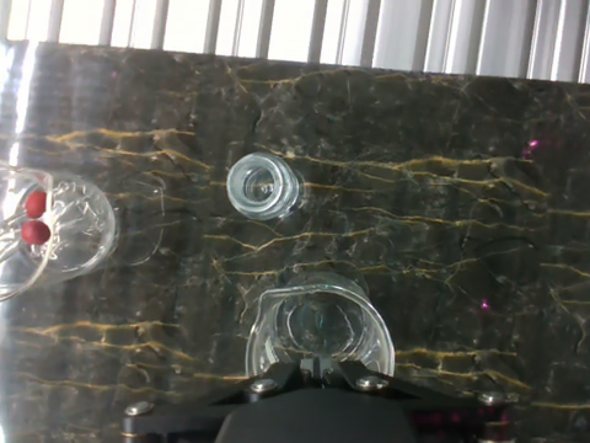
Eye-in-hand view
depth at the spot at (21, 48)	433mm
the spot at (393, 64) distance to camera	427mm
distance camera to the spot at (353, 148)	427mm
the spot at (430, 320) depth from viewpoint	430mm
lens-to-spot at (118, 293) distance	437mm
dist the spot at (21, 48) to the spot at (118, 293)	199mm
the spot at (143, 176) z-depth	433mm
